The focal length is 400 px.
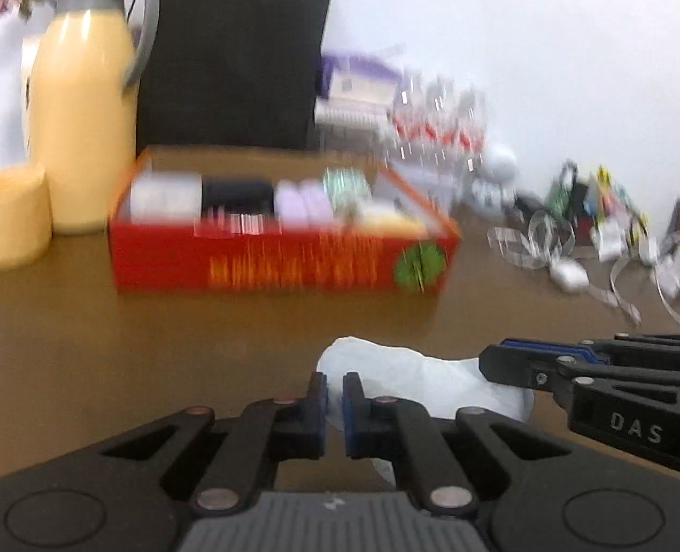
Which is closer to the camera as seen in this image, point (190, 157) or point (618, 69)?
point (190, 157)

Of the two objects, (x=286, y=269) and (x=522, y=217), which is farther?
(x=522, y=217)

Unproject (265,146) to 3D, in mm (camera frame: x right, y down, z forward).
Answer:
(-103, -181, 532)

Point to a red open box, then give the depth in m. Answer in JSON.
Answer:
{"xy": [279, 238], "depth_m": 0.319}

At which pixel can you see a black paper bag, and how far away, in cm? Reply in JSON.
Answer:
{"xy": [236, 61], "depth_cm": 46.9}

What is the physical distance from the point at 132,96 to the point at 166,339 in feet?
0.934

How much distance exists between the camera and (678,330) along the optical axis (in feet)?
1.503

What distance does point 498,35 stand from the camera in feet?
1.900

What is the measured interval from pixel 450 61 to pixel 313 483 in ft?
2.160

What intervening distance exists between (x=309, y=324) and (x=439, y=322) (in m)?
0.122

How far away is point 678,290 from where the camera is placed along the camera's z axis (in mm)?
587

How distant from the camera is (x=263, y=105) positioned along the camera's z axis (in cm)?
50.4

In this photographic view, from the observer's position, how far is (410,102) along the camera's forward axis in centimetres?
61.2

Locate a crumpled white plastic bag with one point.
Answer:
(424, 376)

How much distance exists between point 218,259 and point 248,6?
1.195ft

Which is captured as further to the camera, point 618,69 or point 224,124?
point 618,69

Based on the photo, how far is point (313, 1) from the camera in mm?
436

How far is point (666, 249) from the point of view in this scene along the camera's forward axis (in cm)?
82.8

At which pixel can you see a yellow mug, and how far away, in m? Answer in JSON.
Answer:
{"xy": [6, 219], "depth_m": 0.284}

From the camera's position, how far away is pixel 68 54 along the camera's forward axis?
0.291m

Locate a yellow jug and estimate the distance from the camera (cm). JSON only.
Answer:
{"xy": [82, 125], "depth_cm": 33.3}

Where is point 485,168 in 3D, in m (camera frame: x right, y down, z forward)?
(0.259, -0.193, 0.663)

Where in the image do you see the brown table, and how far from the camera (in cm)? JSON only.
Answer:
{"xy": [71, 344], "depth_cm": 24.7}
